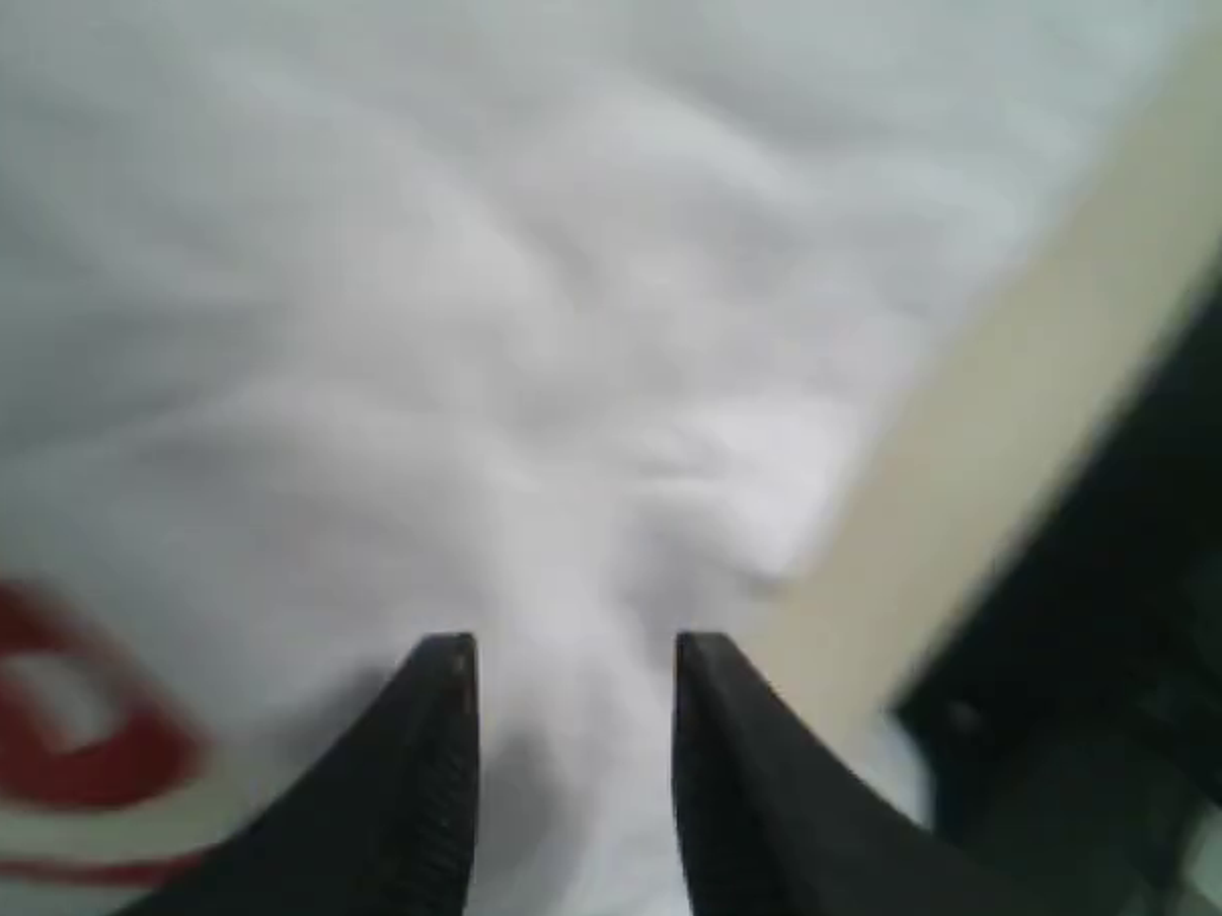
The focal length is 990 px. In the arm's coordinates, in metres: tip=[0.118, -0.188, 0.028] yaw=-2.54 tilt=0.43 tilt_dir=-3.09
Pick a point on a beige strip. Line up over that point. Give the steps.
Beige strip: at (1000, 448)
Going straight down, the gripper lands at: (481, 508)
Offset right in the picture: about 0.111 m
Offset up in the picture: about -0.020 m (measured parallel to the ground, though from here the point appears above the landing spot)
Picture right, in the arm's axes = (cos(yaw), sin(yaw)) = (cos(-2.54), sin(-2.54)) = (-0.824, -0.566)
Picture up, in the arm's axes = (-sin(yaw), cos(yaw)) = (0.566, -0.824)
Move = offset right * picture right + offset up * picture up = 0.111 * (-0.824, -0.566) + (-0.020) * (0.566, -0.824) = (-0.103, -0.046) m
Target = tip + move = (0.118, -0.188) + (-0.103, -0.046) = (0.015, -0.234) m
Length of the move = sqrt((-0.103)^2 + (-0.046)^2) = 0.113 m
Already lined up (within 0.02 m)? 0.113 >= 0.02, so no
